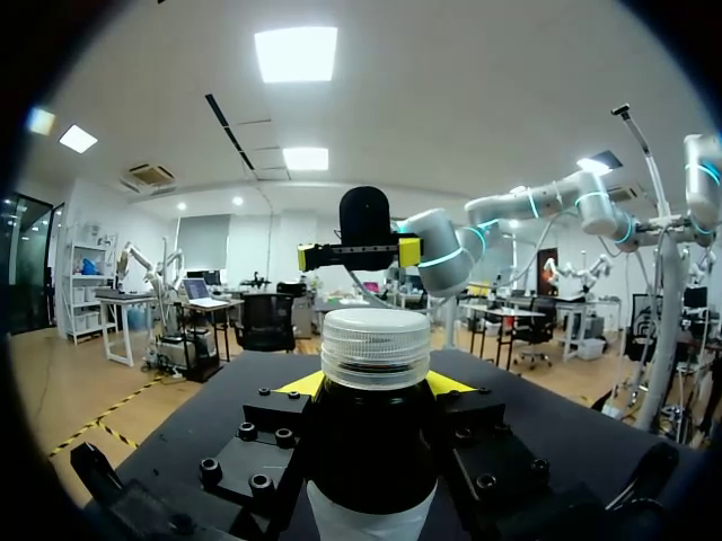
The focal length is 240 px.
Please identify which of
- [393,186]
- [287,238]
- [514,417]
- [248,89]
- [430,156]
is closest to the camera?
[514,417]

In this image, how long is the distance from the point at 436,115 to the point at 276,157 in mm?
1876

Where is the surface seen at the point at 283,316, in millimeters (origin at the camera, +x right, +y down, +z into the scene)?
(-759, 335, 2028)

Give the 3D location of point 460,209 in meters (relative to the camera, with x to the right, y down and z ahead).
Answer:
(1.684, -1.277, 4.035)

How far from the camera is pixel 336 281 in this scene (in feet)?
14.827

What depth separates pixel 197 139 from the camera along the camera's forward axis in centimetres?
174.1

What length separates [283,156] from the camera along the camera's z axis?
8.142 feet

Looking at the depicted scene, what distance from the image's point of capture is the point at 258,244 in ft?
14.192

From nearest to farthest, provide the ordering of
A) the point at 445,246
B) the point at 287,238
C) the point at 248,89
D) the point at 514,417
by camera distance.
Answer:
1. the point at 514,417
2. the point at 445,246
3. the point at 248,89
4. the point at 287,238

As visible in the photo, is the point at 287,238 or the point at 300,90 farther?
the point at 287,238

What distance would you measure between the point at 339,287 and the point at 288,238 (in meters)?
1.362

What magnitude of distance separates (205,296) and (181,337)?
537 mm

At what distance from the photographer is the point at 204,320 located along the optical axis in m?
3.276

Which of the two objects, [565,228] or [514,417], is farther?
[565,228]

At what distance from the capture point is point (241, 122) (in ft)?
5.525

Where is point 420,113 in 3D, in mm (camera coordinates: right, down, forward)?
(465, -1500, 1756)

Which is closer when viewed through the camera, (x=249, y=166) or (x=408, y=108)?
(x=408, y=108)

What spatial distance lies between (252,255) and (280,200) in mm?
1311

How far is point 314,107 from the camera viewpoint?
1.665 m

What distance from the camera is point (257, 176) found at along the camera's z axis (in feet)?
9.628

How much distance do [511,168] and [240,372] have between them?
3466 mm

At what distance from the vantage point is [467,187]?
341.7 centimetres

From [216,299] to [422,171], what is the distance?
296.8 centimetres
